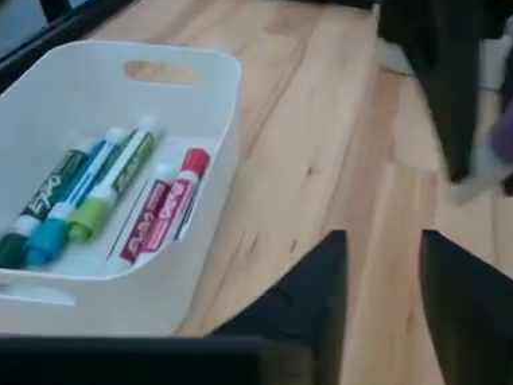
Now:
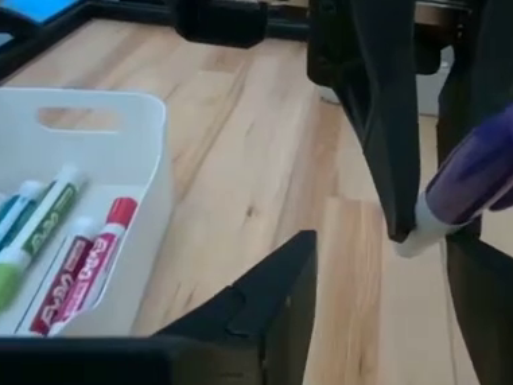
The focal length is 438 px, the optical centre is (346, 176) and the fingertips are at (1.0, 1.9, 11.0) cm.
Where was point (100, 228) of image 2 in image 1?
[176, 174]
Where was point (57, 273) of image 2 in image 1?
[140, 211]
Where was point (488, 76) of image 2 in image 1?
out of view
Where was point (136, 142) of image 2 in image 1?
[211, 97]
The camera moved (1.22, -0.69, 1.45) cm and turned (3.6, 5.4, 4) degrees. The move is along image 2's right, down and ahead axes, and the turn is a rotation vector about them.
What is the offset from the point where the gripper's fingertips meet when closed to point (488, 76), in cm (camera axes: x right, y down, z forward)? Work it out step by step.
In image 1: out of view, so can't triangulate
Depth ≈ 12.9 cm
Right of the camera = (x − centre x) × depth ÷ focal length = (488 − 346) × 12.9 ÷ 438 = 4.2 cm
Down from the camera = (y − centre y) × depth ÷ focal length = (76 − 176) × 12.9 ÷ 438 = -2.9 cm
From the fingertips = (right, down, depth) − fingertips = (4.2, -2.9, 12.9) − (1.0, 1.9, 11.0) = (3.2, -4.8, 1.9) cm
Between the fingers? no
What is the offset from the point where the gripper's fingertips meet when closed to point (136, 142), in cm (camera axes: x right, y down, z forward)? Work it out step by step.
In image 1: (211, 97)
Lens distortion: small
Corrected for the turn = (211, 97) rotated by (-3.6, -5.4, -4) degrees = (161, 134)
Shift in x = 161 − 136 = 25 px
Pixels from centre = 161 − 346 = -185 px
Depth = (focal length × move right − pixels from centre × move ahead) ÷ shift = (438 × 1.22 − (-185) × 1.45) ÷ 25 = (534.36 − (-268.25)) ÷ 25 = 802.61 ÷ 25 = 32.1 cm
Right of the camera ≈ -15.5 cm
Down from the camera ≈ -2.6 cm
From the fingertips = (right, down, depth) − fingertips = (-15.5, -2.6, 32.1) − (1.0, 1.9, 11.0) = (-16.5, -4.5, 21.1) cm
Between the fingers? no
